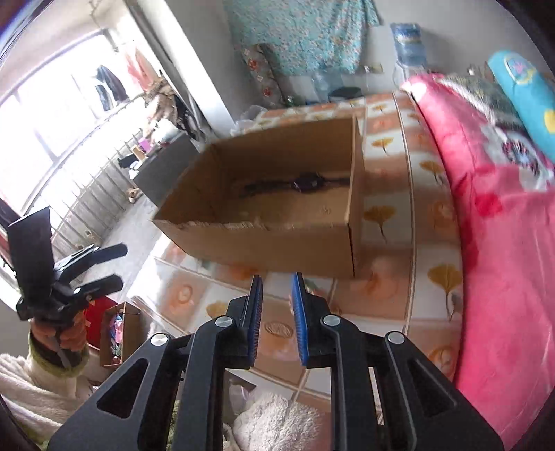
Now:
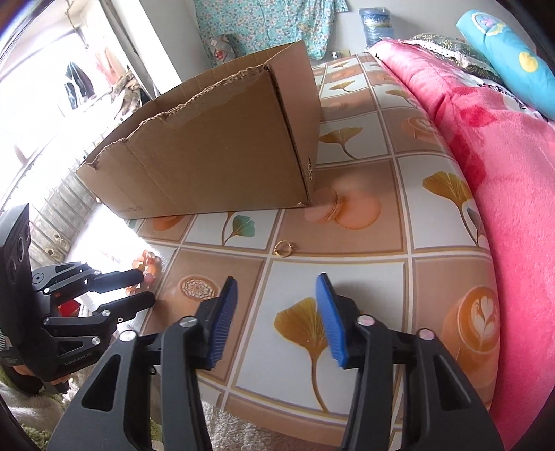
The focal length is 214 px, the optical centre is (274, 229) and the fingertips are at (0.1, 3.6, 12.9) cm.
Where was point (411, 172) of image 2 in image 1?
[423, 262]
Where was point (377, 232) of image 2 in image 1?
[391, 304]
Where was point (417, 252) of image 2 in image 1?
[412, 320]
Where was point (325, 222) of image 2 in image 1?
[362, 293]
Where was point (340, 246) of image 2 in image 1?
[368, 310]
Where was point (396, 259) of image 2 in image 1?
[399, 323]
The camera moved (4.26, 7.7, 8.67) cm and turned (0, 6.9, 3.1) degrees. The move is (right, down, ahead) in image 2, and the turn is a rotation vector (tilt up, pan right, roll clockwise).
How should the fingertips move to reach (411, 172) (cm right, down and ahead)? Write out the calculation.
Match in image 1: (423, 262)
Lens distortion: too large to triangulate
Depth by eye ≈ 14.4 cm
Right of the camera ≈ 11.1 cm
Down from the camera ≈ -4.6 cm
From the fingertips = (right, down, depth) − fingertips = (11.1, -4.6, 14.4) − (0.1, 3.6, 12.9) = (11.0, -8.2, 1.5) cm
Is that point where the fingertips would close? no
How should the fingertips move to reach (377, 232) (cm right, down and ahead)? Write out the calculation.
Match in image 1: (391, 304)
Lens distortion: too large to triangulate
Depth by eye ≈ 13.2 cm
Right of the camera ≈ 6.9 cm
Down from the camera ≈ 0.2 cm
From the fingertips = (right, down, depth) − fingertips = (6.9, 0.2, 13.2) − (0.1, 3.6, 12.9) = (6.8, -3.4, 0.3) cm
Is that point where the fingertips would close? no
